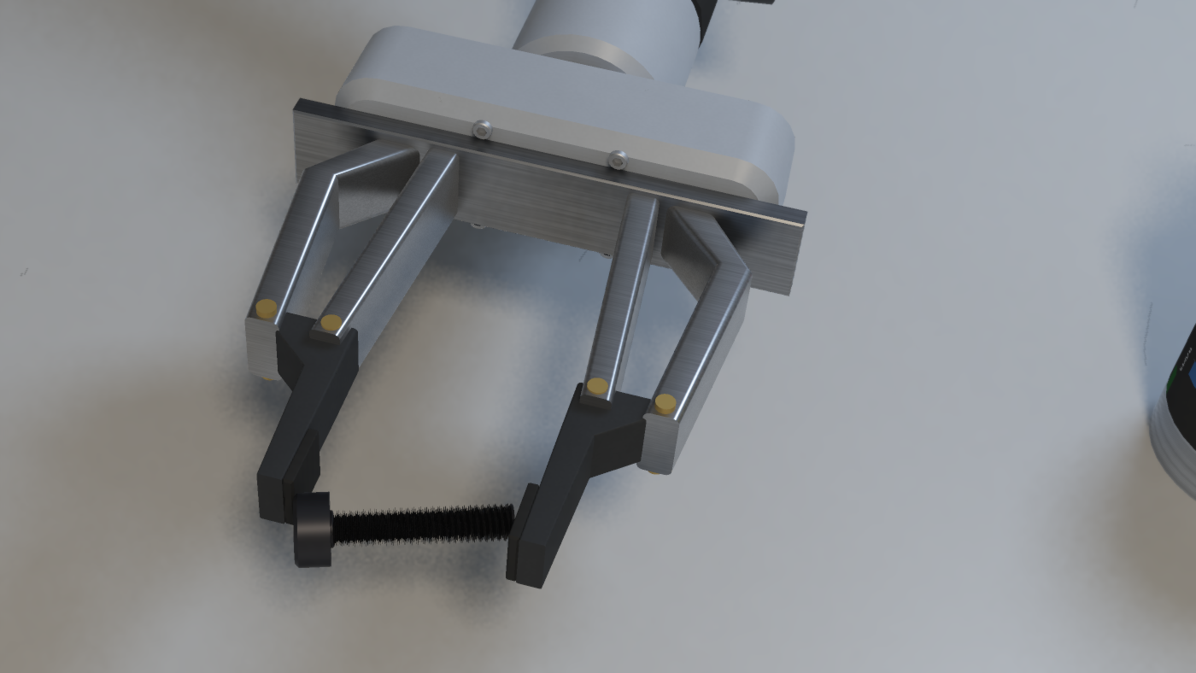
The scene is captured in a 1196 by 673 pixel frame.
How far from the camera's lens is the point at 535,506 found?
373mm

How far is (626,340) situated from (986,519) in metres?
0.16

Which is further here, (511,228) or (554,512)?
(511,228)

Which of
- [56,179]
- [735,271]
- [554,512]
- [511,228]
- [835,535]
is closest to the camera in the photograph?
[554,512]

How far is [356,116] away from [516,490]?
0.373 ft

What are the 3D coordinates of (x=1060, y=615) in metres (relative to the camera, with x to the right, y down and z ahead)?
(0.124, 0.075, 0.495)

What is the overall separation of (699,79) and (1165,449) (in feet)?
0.70

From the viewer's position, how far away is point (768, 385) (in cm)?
54.4

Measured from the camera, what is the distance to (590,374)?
1.302 ft

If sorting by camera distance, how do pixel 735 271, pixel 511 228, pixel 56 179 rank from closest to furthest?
pixel 735 271 → pixel 511 228 → pixel 56 179

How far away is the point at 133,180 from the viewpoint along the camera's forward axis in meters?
0.57

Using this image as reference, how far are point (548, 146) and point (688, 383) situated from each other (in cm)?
8.0

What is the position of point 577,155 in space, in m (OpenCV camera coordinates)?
(-0.005, -0.044, 0.445)

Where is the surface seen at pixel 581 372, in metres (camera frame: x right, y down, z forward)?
(-0.005, 0.011, 0.537)

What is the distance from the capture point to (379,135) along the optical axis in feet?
1.47

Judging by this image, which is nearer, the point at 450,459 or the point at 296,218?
the point at 296,218

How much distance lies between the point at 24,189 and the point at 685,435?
257mm

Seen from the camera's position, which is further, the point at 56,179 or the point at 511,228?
the point at 56,179

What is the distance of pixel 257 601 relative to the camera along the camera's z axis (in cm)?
46.0

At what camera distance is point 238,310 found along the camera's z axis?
535 millimetres

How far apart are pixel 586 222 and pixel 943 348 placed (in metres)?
0.16

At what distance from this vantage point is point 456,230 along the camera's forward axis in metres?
0.57

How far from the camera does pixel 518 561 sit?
37.2 centimetres
